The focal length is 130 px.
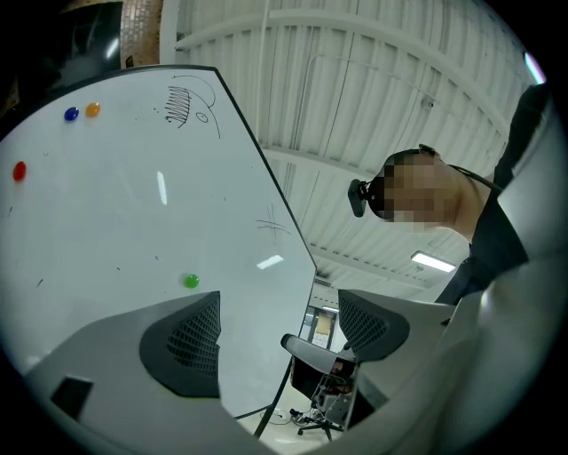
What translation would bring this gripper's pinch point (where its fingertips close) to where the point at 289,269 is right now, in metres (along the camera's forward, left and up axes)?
(0.490, -0.024, -0.148)

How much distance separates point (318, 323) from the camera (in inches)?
169.76

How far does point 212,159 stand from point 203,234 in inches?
7.55

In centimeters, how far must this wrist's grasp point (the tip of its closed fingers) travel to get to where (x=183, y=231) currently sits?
24.9

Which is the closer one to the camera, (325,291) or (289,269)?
(289,269)

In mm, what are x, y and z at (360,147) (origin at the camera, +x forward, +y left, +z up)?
(1217, -847, 850)

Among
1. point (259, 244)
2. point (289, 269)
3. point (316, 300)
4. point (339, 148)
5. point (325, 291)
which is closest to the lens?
point (259, 244)

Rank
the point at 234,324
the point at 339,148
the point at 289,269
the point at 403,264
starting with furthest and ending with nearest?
1. the point at 403,264
2. the point at 339,148
3. the point at 289,269
4. the point at 234,324

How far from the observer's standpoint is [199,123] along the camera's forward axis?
0.854 feet

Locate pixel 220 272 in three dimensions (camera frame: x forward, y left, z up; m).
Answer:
(0.303, 0.153, -0.114)

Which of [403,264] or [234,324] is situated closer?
[234,324]

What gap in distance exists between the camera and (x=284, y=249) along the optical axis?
0.570 m

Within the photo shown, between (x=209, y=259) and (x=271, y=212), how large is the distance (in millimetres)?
288

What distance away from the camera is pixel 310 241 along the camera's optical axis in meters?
2.665

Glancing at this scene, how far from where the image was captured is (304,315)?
72.1cm

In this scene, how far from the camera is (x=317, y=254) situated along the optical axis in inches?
104.99

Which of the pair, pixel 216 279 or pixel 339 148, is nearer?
pixel 216 279

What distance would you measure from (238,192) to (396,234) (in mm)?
2419

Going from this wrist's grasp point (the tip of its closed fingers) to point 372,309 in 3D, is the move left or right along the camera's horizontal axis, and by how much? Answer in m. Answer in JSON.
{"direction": "right", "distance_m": 0.036}

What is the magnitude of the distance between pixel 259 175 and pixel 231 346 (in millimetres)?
553

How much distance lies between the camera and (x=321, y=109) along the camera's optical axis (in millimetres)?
1083

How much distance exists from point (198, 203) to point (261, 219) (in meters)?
0.220

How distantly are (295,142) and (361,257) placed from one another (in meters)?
2.400

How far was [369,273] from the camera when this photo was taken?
2431 millimetres

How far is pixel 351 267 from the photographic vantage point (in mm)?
2513

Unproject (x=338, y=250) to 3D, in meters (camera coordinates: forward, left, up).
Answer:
(2.552, -1.118, -0.484)

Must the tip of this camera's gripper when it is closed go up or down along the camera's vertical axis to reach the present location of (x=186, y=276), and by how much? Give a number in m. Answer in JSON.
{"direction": "down", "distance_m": 0.051}
